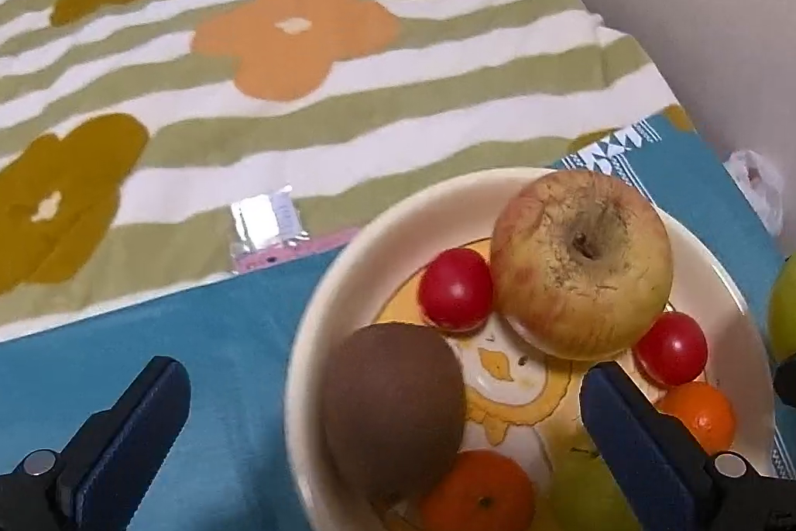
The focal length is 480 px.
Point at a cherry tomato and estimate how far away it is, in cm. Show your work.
Position in the image: (454, 288)
Opposite edges: (455, 248), (455, 334)
Span in the image = 334 - 248 = 86 px
Physical span ≈ 3.4 cm
Distance from the camera = focal length * physical span / span in the image = 480 * 3.4 / 86 = 19.0 cm
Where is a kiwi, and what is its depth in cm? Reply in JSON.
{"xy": [392, 408], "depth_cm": 13.9}
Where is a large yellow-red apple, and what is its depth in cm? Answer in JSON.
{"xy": [581, 263], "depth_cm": 14.6}
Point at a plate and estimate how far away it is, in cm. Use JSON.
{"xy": [306, 450], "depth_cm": 13.8}
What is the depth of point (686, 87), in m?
0.724
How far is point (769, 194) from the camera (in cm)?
57.5
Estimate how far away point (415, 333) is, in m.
0.159
